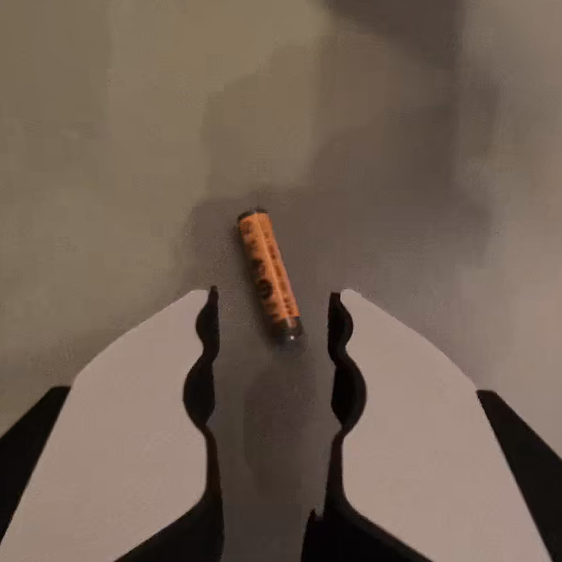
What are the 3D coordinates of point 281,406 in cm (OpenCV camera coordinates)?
(0.0, 4.2, 16.5)

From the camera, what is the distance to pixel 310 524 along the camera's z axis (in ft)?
0.514

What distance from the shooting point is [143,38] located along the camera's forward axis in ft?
0.636

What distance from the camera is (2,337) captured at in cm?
17.0

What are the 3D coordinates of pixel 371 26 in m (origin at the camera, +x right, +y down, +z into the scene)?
(0.032, -0.090, 0.194)

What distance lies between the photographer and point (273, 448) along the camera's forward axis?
162mm

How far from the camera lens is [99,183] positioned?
182 millimetres

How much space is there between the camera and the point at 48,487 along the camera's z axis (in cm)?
7.0

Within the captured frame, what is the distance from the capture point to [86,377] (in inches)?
3.68

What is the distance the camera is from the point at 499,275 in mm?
174

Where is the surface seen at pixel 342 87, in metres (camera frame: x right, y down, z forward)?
(0.021, -0.067, 0.189)

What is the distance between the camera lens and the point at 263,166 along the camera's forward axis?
18.3 cm
